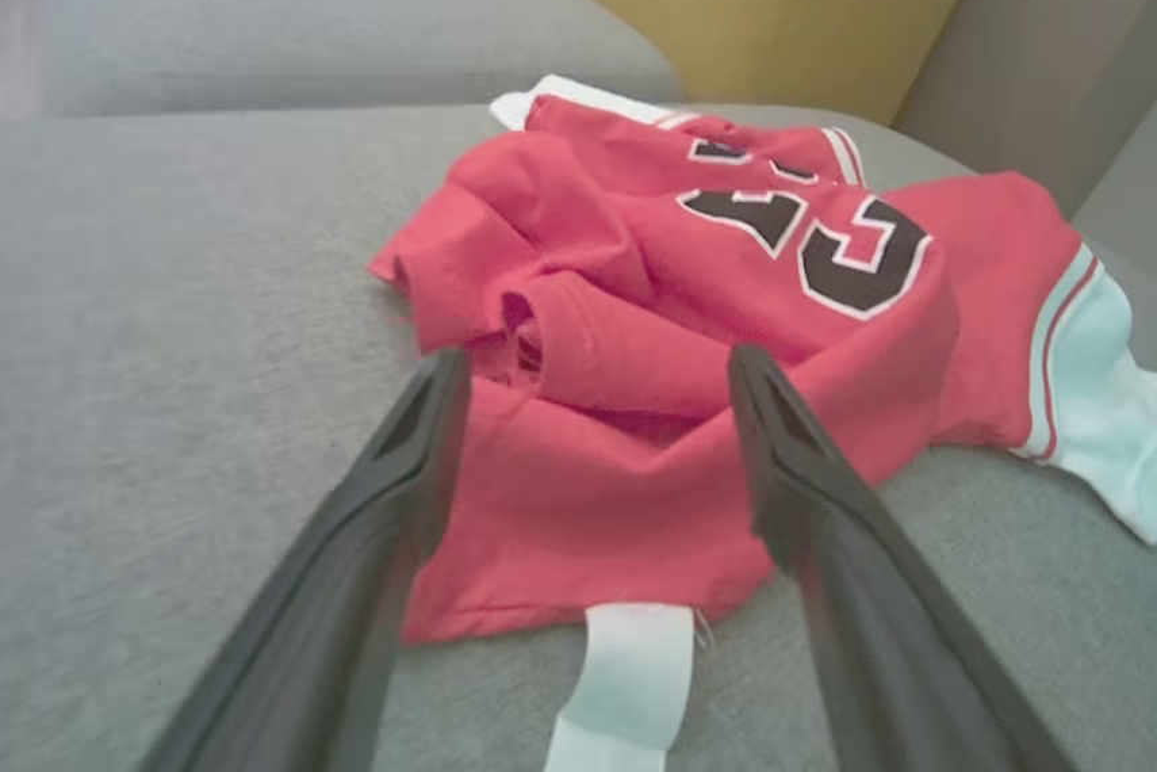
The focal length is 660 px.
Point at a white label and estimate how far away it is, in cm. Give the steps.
Position in the image: (627, 677)
Opposite edges: (577, 681), (686, 706)
Apparent span = √((686 − 577)² + (706 − 681)²) = 112 px
Actual span ≈ 2.4 cm
Depth = focal length × actual span / apparent span = 660 × 2.4 / 112 = 14.1 cm
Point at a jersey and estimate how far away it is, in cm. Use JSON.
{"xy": [702, 340], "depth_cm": 18.7}
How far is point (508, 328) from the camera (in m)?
0.186
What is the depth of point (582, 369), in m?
0.163
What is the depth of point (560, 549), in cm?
15.7
